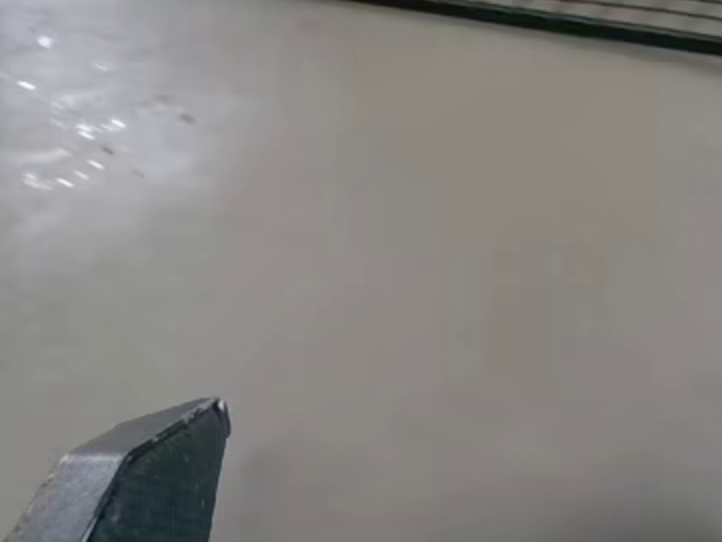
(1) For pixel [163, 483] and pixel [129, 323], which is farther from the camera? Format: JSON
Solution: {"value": "pixel [129, 323]"}
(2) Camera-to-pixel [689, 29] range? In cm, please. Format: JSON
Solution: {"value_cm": 22.4}
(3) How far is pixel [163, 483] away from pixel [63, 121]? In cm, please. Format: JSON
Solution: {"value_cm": 17.3}
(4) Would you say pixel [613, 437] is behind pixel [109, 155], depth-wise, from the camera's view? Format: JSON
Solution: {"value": false}
